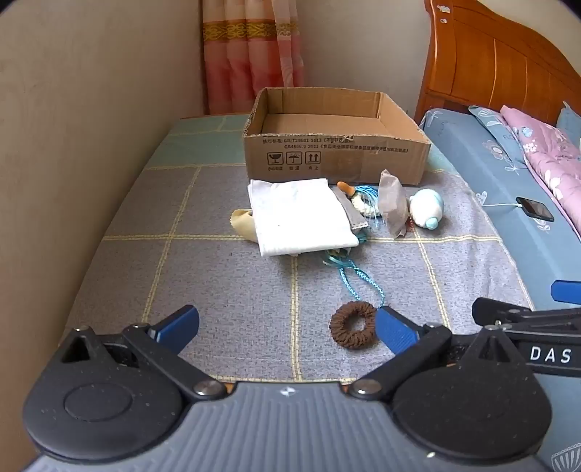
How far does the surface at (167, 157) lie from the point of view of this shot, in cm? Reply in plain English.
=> Looking through the camera, the surface at (167, 157) is about 42.8 centimetres away.
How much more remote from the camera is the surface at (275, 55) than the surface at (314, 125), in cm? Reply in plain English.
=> Along the optical axis, the surface at (275, 55) lies beyond the surface at (314, 125) by 23.4 centimetres.
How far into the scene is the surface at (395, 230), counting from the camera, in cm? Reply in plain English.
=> As far as I can tell, the surface at (395, 230) is 29.9 centimetres from the camera.
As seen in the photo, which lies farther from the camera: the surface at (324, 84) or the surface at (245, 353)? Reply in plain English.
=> Depth comparison of the surface at (324, 84) and the surface at (245, 353): the farther is the surface at (324, 84).
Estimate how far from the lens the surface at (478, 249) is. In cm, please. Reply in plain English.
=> The depth of the surface at (478, 249) is 29.3 centimetres.
